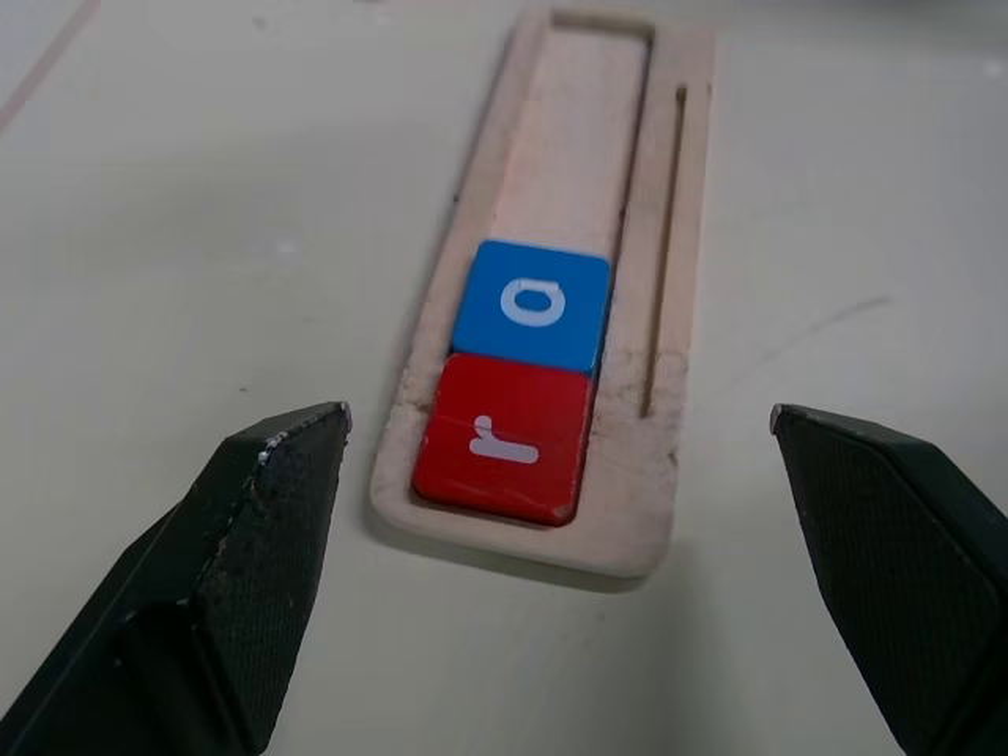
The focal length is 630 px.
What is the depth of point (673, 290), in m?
0.158
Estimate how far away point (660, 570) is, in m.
0.127
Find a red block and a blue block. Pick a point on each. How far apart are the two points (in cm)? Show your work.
Red block: pixel (501, 449), depth ≈ 13.1 cm
Blue block: pixel (533, 307), depth ≈ 14.8 cm
Difference in the image plane ≈ 3.2 cm
Depth difference = 14.8 - 13.1 = 1.7 cm
Total distance = sqrt(difference in the image plane^2 + depth difference^2) = sqrt(3.2^2 + 1.7^2) = 3.6 cm
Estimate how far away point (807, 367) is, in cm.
15.0
